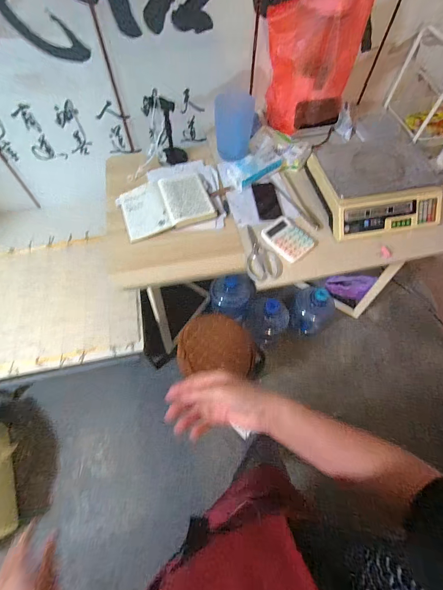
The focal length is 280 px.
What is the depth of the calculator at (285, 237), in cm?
84.7
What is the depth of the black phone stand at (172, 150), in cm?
96.2
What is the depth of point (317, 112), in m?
0.994
